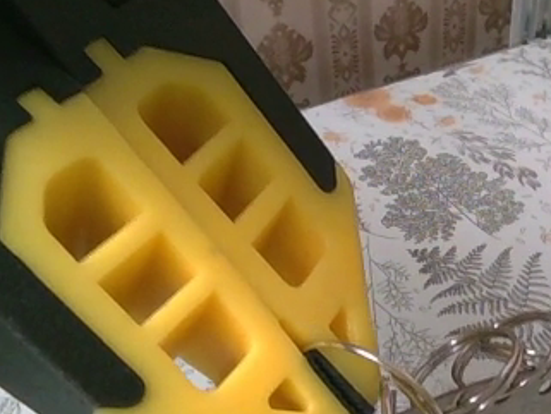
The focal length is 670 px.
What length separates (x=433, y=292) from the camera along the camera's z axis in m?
0.421

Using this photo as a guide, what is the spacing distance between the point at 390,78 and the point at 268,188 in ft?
2.248

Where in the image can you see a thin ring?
(385, 407)

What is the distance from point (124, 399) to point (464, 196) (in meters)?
0.445

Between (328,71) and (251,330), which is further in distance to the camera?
(328,71)

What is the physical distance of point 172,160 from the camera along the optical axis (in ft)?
0.306

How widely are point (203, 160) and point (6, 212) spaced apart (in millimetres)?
26

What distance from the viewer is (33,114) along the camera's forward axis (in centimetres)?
8.5

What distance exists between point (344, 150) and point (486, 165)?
0.396ft

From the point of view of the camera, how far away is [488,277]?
1.395 ft

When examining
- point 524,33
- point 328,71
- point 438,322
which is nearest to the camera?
point 438,322

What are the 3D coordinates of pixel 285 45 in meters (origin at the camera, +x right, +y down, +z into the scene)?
(0.012, -0.163, 0.686)

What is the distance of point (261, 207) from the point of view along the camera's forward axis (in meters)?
0.099

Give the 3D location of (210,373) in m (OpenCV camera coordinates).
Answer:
(-0.010, 0.025, 0.103)

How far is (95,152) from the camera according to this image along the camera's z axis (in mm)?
88

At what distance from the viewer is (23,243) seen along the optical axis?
8.2 centimetres

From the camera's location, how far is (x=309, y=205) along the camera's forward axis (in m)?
0.103

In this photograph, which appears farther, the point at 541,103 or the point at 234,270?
the point at 541,103
